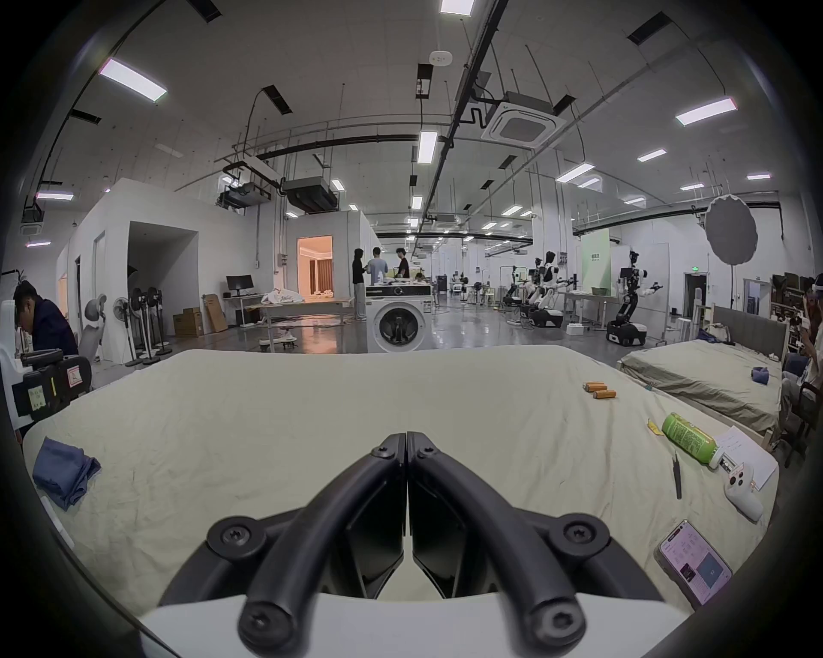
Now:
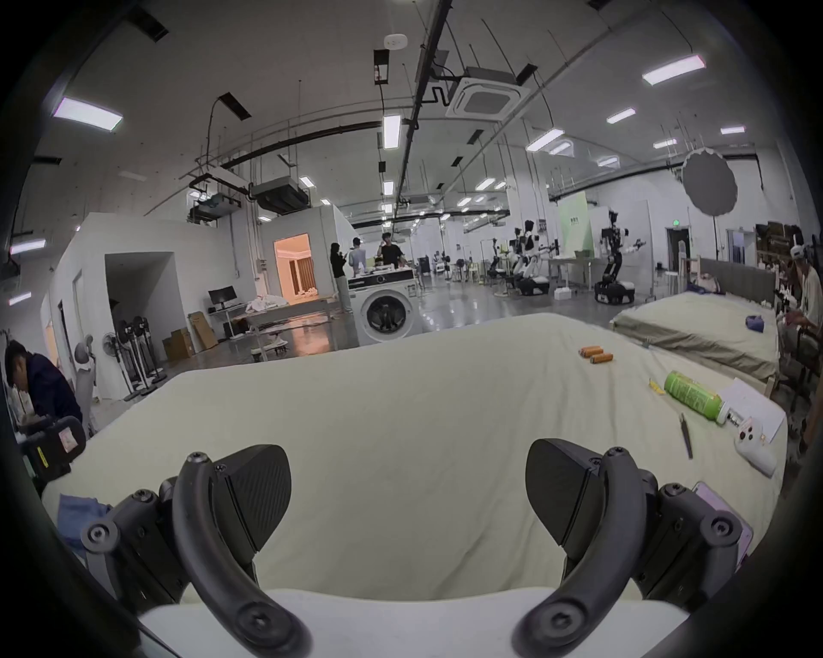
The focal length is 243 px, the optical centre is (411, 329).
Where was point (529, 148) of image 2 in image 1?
[558, 179]
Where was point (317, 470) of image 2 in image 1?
[310, 463]
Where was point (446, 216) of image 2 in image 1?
[470, 238]
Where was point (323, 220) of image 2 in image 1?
[349, 225]
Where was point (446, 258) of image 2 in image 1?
[464, 280]
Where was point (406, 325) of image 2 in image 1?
[417, 339]
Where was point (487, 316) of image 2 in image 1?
[497, 341]
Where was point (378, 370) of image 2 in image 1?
[383, 378]
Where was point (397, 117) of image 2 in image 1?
[434, 133]
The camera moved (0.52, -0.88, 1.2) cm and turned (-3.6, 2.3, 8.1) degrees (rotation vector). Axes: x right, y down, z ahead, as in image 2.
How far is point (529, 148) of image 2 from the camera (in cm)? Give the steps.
Match in image 1: (558, 179)
Lens distortion: too large to triangulate
Depth: about 423.8 cm
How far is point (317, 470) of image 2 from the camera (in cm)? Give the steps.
Match in image 1: (310, 463)
Lens distortion: too large to triangulate
Depth: about 35.1 cm
